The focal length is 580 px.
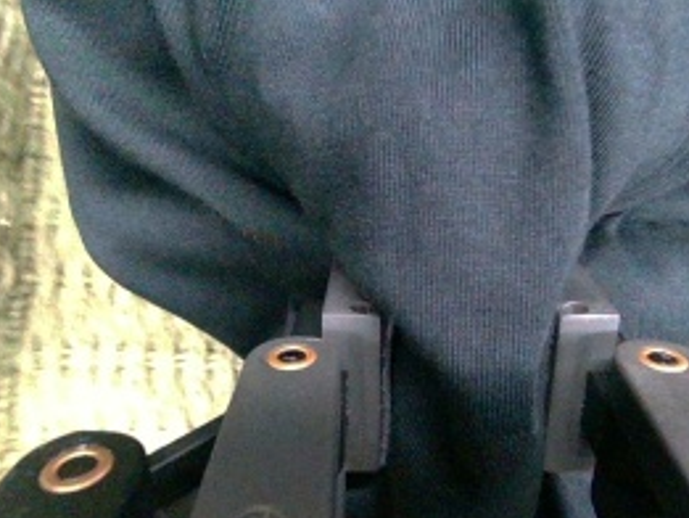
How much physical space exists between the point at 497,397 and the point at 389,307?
2.0 centimetres

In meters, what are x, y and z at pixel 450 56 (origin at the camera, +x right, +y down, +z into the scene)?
(0.015, -0.029, 0.081)

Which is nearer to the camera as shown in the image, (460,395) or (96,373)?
(460,395)

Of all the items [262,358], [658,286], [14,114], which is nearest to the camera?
[262,358]

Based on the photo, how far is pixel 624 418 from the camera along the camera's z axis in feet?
0.228

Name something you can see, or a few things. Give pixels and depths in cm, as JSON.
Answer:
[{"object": "dark cloth", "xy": [468, 220], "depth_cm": 7.9}]

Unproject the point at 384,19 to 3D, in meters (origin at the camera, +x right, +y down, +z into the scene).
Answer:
(0.006, -0.034, 0.083)

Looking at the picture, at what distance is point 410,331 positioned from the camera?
0.081 meters

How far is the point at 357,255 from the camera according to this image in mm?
85

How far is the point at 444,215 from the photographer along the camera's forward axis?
0.080 meters

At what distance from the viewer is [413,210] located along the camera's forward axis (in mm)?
81

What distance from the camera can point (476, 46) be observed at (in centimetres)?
8.0

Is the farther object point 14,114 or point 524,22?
point 14,114

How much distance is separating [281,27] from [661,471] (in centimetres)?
7.8

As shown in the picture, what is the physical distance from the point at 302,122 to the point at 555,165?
0.037m

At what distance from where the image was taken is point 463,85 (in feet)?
0.263

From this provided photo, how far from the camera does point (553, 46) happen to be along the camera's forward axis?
7.7cm

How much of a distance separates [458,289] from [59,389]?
6.20 inches
